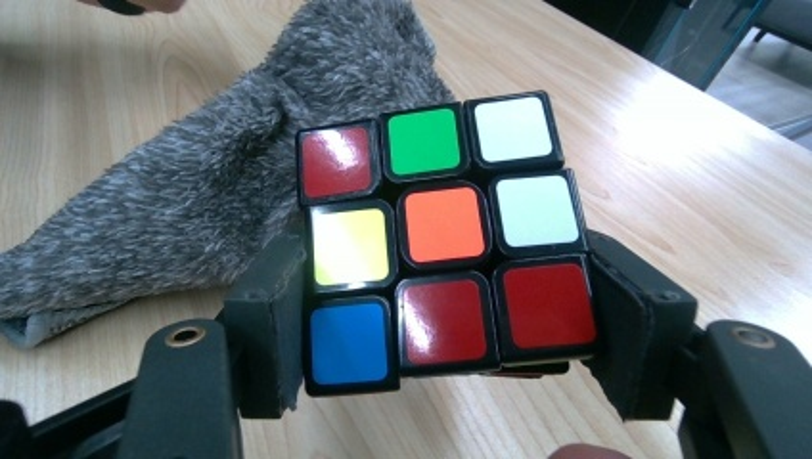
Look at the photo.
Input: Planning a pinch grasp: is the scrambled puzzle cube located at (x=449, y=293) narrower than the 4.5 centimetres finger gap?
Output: no
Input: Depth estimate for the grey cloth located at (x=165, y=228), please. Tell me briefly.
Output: Looks like 16.1 centimetres.
